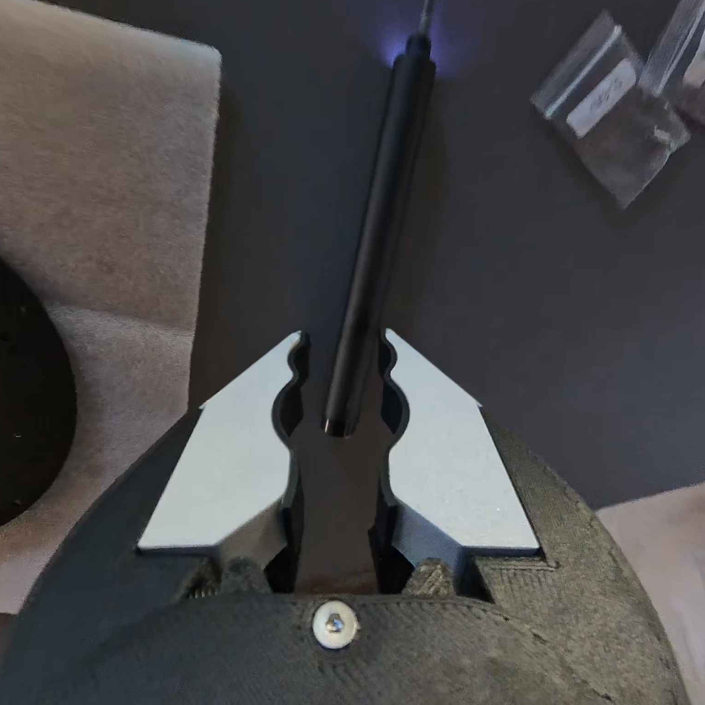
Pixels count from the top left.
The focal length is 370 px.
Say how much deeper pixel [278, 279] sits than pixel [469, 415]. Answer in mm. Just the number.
75
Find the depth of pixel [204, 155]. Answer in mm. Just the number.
150
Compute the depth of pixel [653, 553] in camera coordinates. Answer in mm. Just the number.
232
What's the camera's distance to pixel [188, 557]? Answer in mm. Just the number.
61
